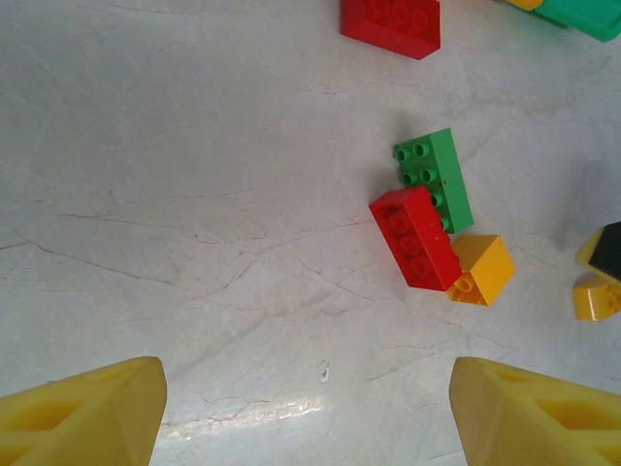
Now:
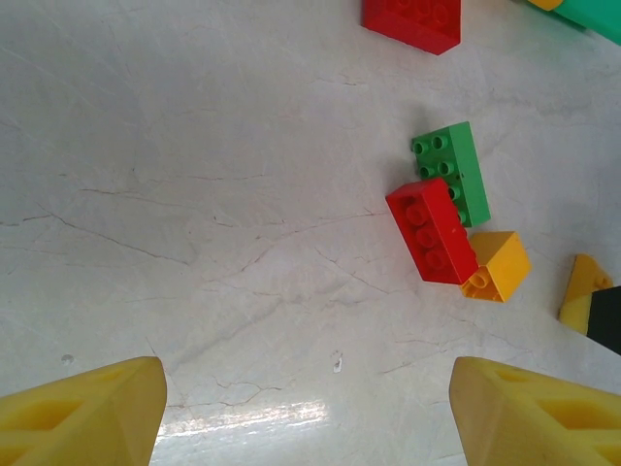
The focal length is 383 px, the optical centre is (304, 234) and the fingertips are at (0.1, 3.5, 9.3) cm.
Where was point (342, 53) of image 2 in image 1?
[321, 63]
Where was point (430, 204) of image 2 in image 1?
[412, 213]
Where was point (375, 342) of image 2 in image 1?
[361, 349]
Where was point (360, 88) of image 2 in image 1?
[340, 97]
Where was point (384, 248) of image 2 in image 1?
[368, 257]
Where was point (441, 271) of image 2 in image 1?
[425, 277]
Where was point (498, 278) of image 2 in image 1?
[482, 282]
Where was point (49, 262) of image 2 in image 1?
[28, 290]
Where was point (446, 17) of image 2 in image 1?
[426, 22]
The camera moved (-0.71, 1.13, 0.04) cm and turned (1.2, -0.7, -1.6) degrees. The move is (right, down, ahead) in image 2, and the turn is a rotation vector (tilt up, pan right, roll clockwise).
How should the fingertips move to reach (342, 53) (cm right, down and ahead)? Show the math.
Match in image 1: (321, 63)
Lens distortion: small
Without the rotation = (321, 63) rotated by (-1.2, 0.7, 1.6) degrees = (330, 73)
Disparity in y = 73 - 53 = 20 px
Pixels from centre = 73 - 234 = -161 px
Depth = (focal length · move down - pixels from centre · move ahead) / disparity = (383 · 1.13 - (-161) · 0.04) / 20 = (432.79 - (-6.44)) / 20 = 439.23 / 20 = 22.0 cm
Right of the camera = (x - centre x) · depth / focal length = (342 - 304) · 22.0 / 383 = 2.2 cm
Down from the camera = (y - centre y) · depth / focal length = (53 - 234) · 22.0 / 383 = -10.4 cm
Offset = (right, down, depth) - fingertips = (2.2, -10.4, 22.0) - (0.1, 3.5, 9.3) = (2.1, -13.9, 12.7) cm
Between the fingers? no
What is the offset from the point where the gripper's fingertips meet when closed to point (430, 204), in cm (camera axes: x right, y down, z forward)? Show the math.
Match in image 1: (412, 213)
Lens distortion: small
Without the rotation = (412, 213) rotated by (-1.2, 0.7, 1.6) degrees = (417, 224)
Disparity in y = 224 - 204 = 20 px
Pixels from centre = 224 - 234 = -10 px
Depth = (focal length · move down - pixels from centre · move ahead) / disparity = (383 · 1.13 - (-10) · 0.04) / 20 = (432.79 - (-0.4)) / 20 = 433.19 / 20 = 21.7 cm
Right of the camera = (x - centre x) · depth / focal length = (430 - 304) · 21.7 / 383 = 7.1 cm
Down from the camera = (y - centre y) · depth / focal length = (204 - 234) · 21.7 / 383 = -1.7 cm
Offset = (right, down, depth) - fingertips = (7.1, -1.7, 21.7) - (0.1, 3.5, 9.3) = (7.0, -5.2, 12.4) cm
Between the fingers? no
